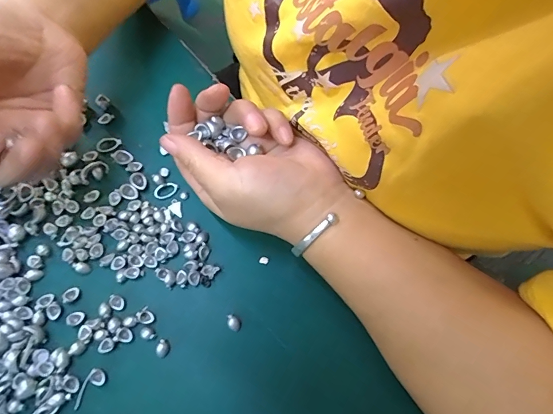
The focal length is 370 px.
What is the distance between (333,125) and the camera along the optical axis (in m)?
0.215

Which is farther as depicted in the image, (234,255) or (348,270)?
(234,255)

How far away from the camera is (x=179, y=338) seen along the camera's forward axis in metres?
0.231

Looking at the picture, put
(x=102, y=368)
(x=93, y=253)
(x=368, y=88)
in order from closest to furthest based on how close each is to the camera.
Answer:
(x=368, y=88) < (x=102, y=368) < (x=93, y=253)

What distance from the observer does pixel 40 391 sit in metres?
0.213

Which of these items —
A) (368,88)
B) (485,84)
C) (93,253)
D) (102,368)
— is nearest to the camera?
(485,84)

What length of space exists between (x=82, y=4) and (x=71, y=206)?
0.132 meters

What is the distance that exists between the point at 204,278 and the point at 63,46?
0.168 m

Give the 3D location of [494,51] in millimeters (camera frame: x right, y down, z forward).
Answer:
(77, -55, 132)

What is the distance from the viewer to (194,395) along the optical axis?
0.727ft

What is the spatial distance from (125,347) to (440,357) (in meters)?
0.180

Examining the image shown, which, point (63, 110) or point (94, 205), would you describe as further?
point (94, 205)

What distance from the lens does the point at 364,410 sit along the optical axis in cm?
20.5

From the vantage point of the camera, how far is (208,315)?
238 millimetres

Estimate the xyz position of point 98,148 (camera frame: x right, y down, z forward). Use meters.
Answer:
(-0.131, -0.043, 0.275)

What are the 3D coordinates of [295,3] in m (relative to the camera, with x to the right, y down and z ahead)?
(0.010, -0.114, 0.210)

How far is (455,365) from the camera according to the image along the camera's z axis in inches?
7.33

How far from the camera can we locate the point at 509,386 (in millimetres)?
174

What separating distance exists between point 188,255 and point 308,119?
118mm

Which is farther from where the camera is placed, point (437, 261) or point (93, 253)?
point (93, 253)

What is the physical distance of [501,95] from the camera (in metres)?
0.125

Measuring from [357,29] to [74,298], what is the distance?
0.226 meters
